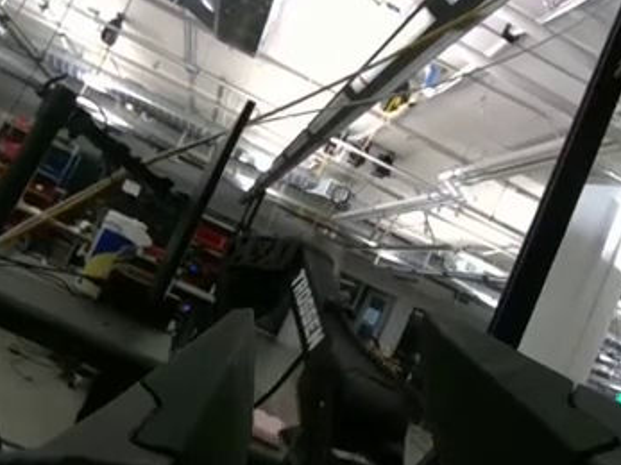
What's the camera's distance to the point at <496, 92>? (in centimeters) 333.3 cm
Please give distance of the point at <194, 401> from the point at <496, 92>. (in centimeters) 353.3 cm
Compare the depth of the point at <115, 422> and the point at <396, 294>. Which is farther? The point at <396, 294>
